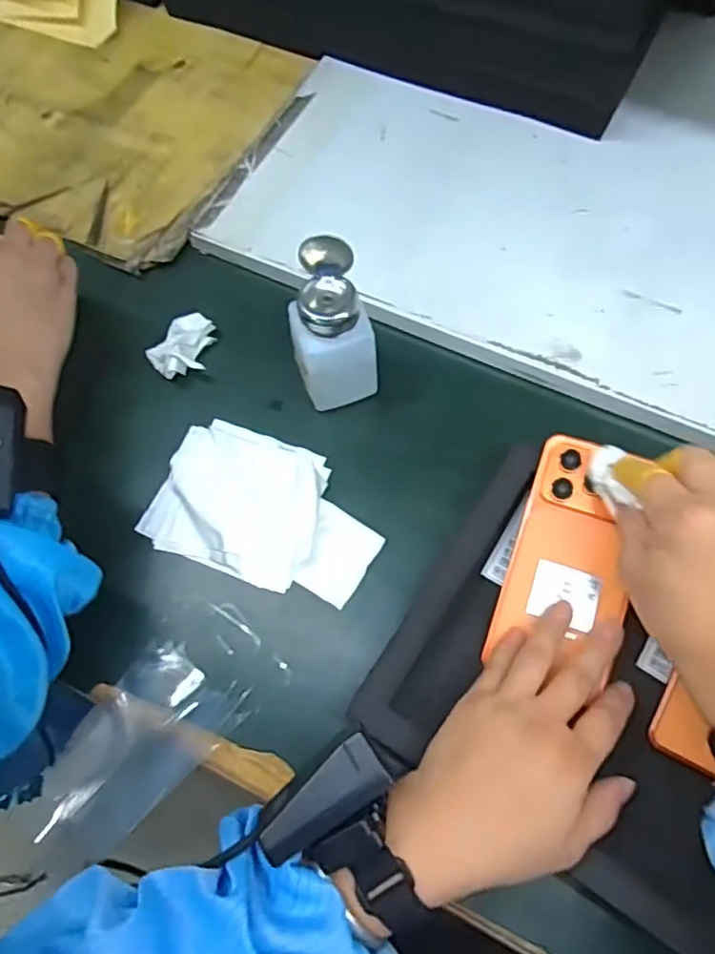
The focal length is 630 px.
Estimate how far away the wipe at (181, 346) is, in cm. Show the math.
Endpoints: (210, 320), (161, 375)
Actual span ≈ 5.8 cm
Span in pixels = √((210 − 161)² + (375 − 320)²) = 74 px
Distance from the camera = focal length × actual span / span in pixels = 630 × 5.8 / 74 = 49.4 cm
